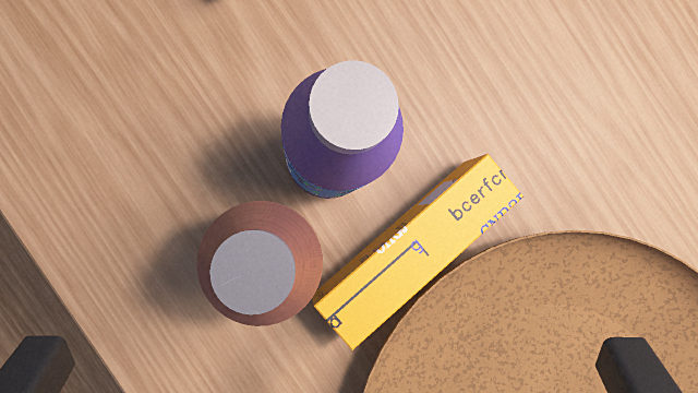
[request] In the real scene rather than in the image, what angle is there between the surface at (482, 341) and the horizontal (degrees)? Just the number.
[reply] 0
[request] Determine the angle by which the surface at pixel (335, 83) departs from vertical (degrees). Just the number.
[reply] 90
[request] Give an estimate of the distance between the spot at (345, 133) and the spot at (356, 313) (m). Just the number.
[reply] 0.131
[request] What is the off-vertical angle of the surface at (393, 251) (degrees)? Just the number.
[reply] 90
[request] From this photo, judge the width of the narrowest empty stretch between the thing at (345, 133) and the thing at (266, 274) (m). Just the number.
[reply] 0.014
